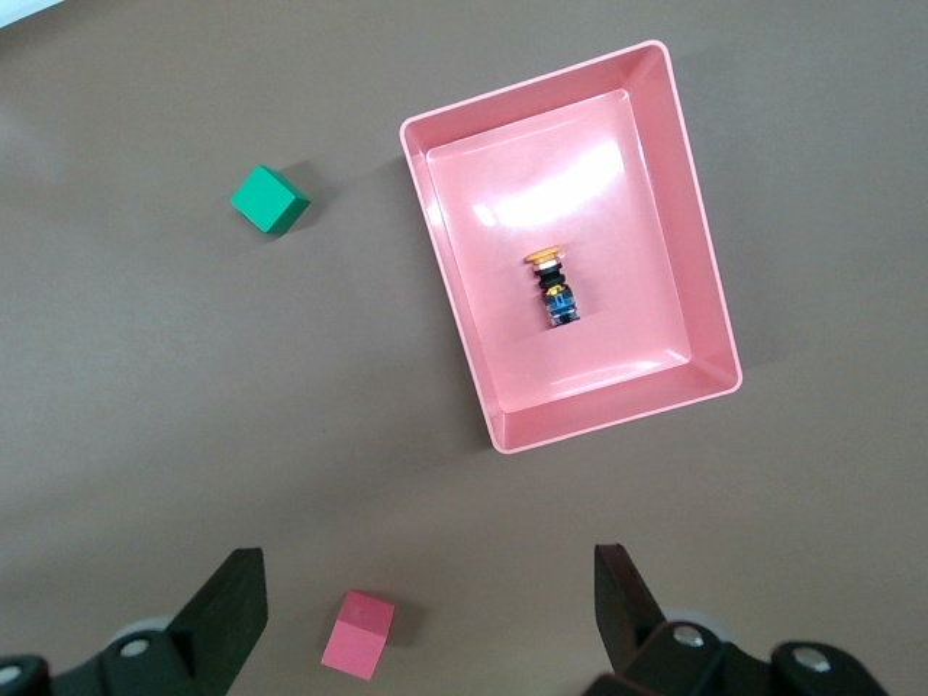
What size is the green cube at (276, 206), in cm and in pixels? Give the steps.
True size ~ 6.1 cm
Edge pixels: (246, 180), (294, 222)
Size in pixels = sqrt((294 - 246)**2 + (222 - 180)**2) = 64 px
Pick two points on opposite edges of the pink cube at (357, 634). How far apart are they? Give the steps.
True size ~ 5.7 cm
Edge pixels: (335, 626), (383, 644)
Size in pixels = sqrt((383 - 335)**2 + (644 - 626)**2) = 51 px
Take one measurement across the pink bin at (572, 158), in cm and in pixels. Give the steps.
True size ~ 32.5 cm
Edge pixels: (530, 80), (627, 419)
Size in pixels = sqrt((627 - 530)**2 + (419 - 80)**2) = 353 px
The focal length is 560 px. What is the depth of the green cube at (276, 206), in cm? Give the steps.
Depth = focal length * true size / size in pixels = 560 * 6.1 / 64 = 53.4 cm
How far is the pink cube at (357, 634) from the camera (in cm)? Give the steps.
Depth = focal length * true size / size in pixels = 560 * 5.7 / 51 = 62.6 cm
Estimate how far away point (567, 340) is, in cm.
61.2
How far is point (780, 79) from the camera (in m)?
0.557
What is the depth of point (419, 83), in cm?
57.1
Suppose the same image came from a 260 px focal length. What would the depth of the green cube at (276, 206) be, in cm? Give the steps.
Depth = focal length * true size / size in pixels = 260 * 6.1 / 64 = 24.8 cm
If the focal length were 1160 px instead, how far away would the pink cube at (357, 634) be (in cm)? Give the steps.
Depth = focal length * true size / size in pixels = 1160 * 5.7 / 51 = 129.6 cm
